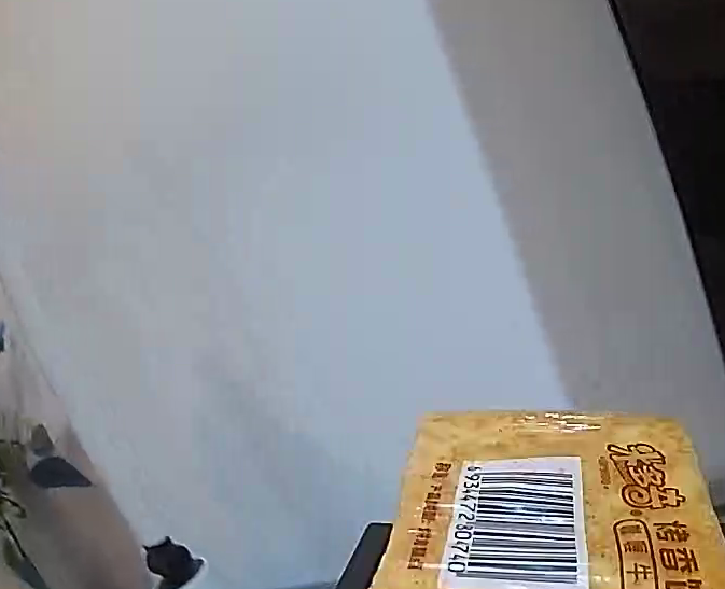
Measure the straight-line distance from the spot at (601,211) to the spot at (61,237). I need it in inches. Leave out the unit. 15.2
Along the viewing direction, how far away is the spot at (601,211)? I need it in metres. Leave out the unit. 0.295
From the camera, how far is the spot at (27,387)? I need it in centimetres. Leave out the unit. 55.7
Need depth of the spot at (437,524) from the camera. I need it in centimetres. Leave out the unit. 10.6
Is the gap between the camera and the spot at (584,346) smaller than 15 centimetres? No
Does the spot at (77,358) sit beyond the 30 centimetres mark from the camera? Yes
